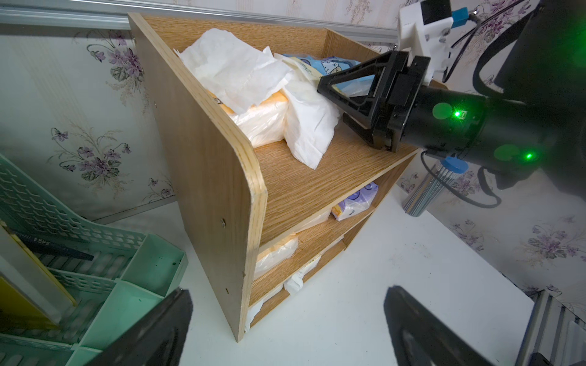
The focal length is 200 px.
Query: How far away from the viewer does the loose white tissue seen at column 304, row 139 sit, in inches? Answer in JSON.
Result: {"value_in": 8.7}
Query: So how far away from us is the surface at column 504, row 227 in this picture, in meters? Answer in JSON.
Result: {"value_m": 0.628}
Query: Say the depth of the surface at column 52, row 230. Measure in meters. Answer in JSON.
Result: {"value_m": 0.397}
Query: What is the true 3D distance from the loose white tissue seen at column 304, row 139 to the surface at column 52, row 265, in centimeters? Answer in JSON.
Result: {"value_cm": 53.3}
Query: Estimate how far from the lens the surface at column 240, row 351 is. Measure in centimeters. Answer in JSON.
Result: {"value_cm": 36.9}
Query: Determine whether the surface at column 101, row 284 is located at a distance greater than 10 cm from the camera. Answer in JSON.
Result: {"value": true}
